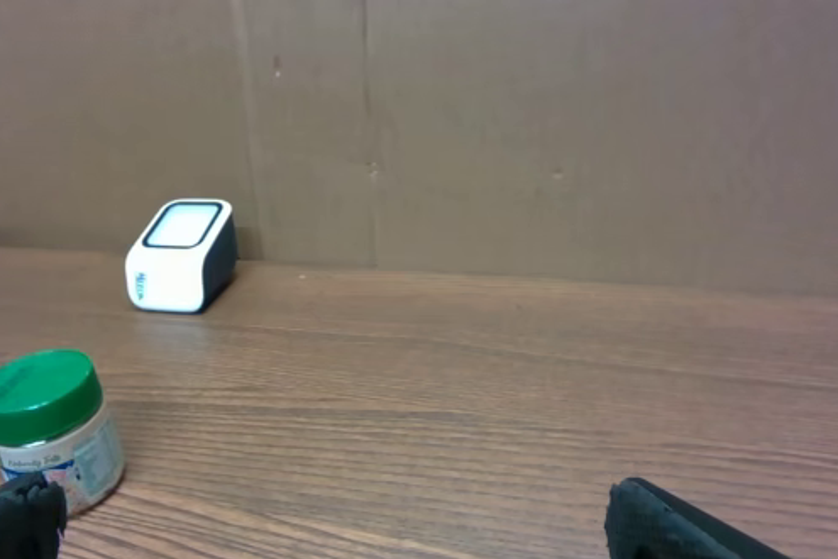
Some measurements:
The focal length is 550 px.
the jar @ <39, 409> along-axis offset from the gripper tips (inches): 6.8
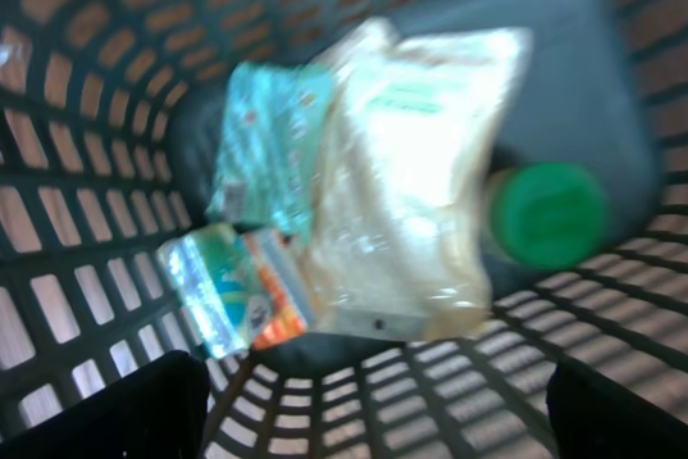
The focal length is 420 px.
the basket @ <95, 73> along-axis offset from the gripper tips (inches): 5.5
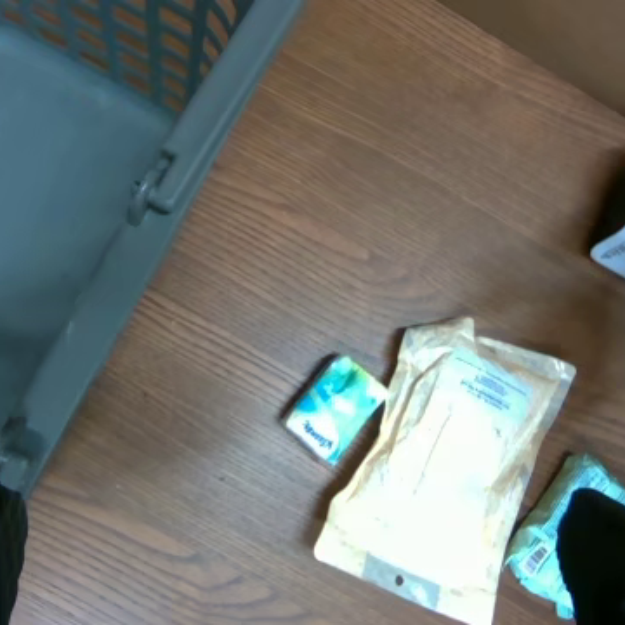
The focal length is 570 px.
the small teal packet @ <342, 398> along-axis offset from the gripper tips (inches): 11.6
